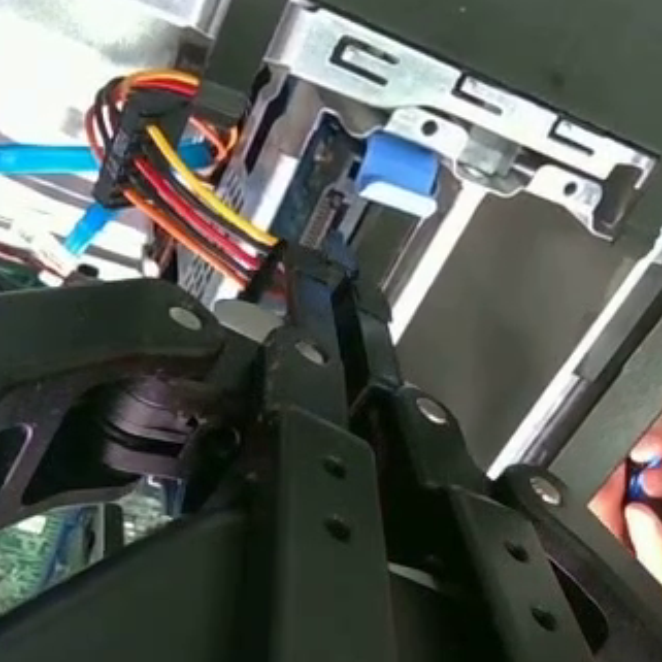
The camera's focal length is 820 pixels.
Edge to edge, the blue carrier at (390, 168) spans 17 mm.
